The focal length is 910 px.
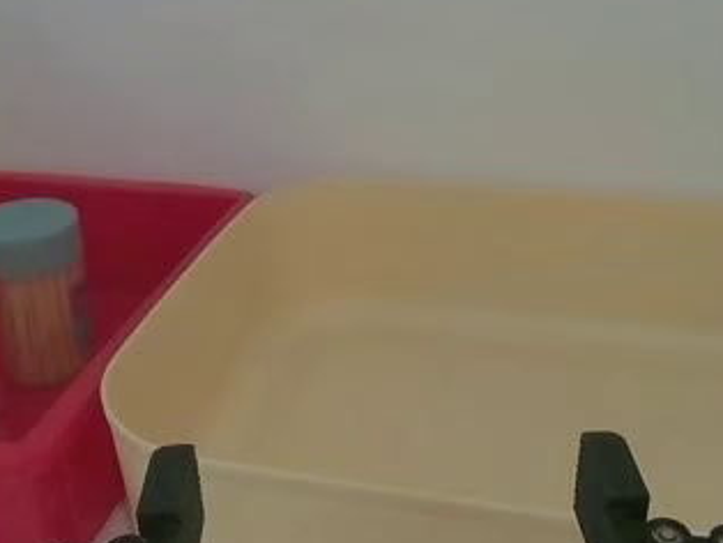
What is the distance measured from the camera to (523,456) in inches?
15.92

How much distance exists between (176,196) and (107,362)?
175 mm

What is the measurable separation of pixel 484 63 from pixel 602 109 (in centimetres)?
6.5

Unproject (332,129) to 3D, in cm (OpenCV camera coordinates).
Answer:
(-1.6, -7.8, 49.9)

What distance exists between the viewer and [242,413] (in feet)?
1.406

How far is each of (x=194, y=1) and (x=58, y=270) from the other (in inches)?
6.53

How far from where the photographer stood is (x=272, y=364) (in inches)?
18.30

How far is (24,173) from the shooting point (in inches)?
20.56

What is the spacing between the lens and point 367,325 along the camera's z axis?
0.503 m

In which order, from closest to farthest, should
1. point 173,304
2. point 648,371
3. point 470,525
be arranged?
point 470,525 → point 173,304 → point 648,371

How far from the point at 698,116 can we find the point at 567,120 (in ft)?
0.213

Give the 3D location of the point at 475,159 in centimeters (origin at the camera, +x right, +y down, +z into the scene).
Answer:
(6.1, -6.0, 49.2)

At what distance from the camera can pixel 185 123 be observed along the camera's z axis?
51.4 cm

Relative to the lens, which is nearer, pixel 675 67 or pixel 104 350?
pixel 104 350

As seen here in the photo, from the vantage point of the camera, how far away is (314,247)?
19.68 inches

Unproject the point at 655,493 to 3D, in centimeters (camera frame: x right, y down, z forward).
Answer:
(12.2, 9.3, 38.1)

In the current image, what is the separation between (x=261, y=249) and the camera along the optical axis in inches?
18.62

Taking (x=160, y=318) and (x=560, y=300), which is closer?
(x=160, y=318)

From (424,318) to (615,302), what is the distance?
10.3 centimetres

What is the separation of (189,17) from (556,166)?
0.213 meters

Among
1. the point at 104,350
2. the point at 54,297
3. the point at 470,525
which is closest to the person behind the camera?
the point at 470,525

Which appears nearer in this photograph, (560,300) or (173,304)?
(173,304)

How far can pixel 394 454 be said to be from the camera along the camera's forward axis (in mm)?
405
